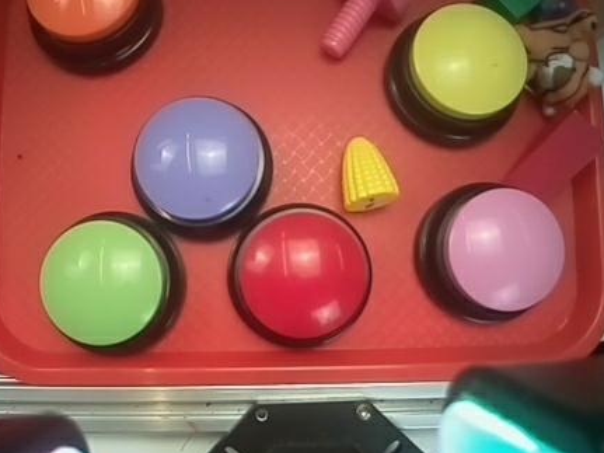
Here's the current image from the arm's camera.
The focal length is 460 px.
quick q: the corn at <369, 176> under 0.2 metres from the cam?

nope

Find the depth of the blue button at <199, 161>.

~0.259 metres

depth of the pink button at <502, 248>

~0.270 metres

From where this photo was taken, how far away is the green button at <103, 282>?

~0.249 metres

